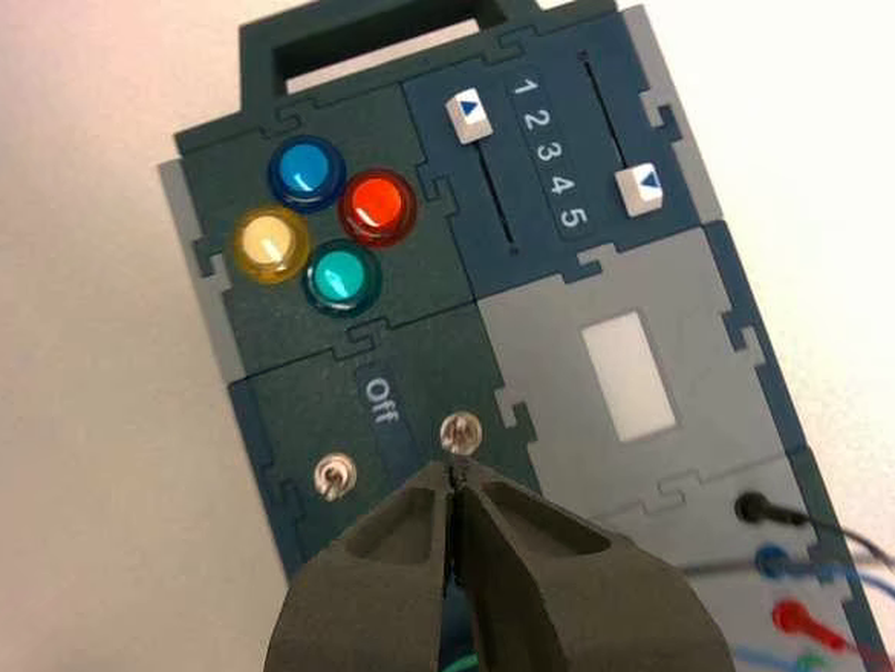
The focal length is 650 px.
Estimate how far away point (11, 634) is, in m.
0.352
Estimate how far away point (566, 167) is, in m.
0.271
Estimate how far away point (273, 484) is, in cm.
26.7
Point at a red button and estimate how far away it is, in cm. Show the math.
Location: (377, 202)
Endpoints: (351, 181), (406, 236)
Span in the image = sqrt((406 - 351)^2 + (236 - 181)^2) = 78 px
Real span: about 3.2 cm
Depth = focal length * real span / span in the image = 650 * 3.2 / 78 = 26.7 cm
